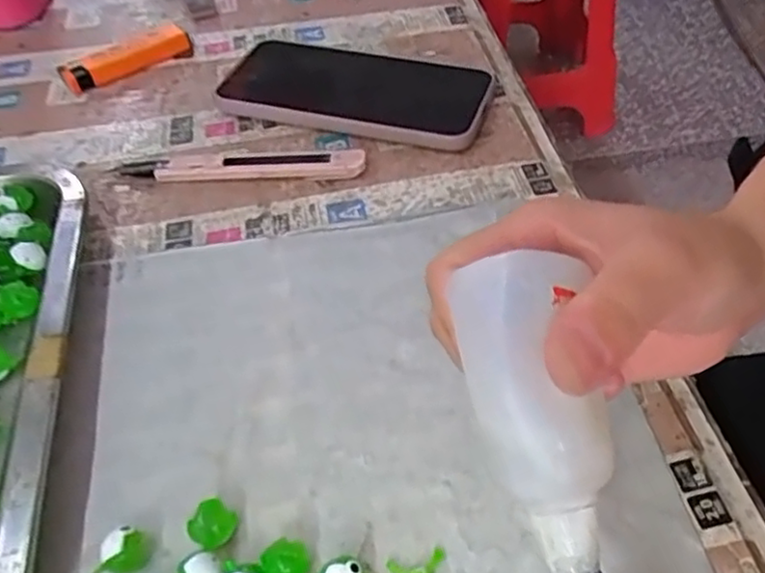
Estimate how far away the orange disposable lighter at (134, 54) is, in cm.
45.1
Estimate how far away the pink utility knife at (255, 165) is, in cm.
38.2
